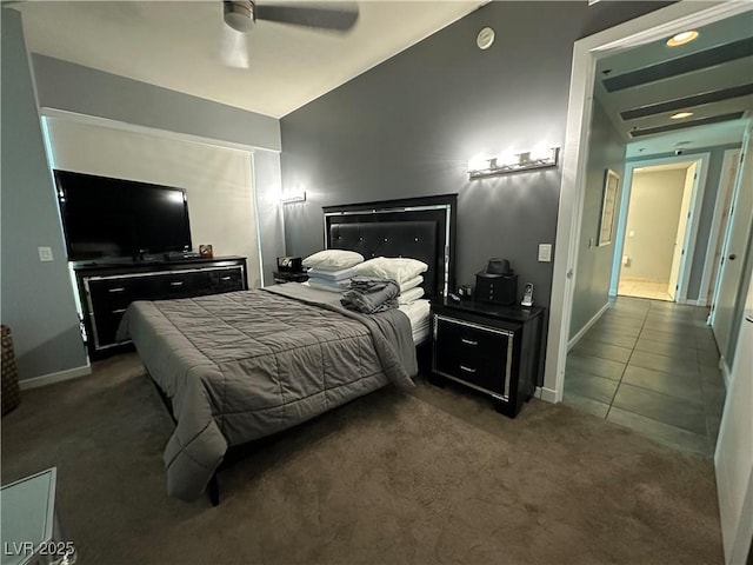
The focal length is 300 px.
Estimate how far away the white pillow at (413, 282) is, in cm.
280.9
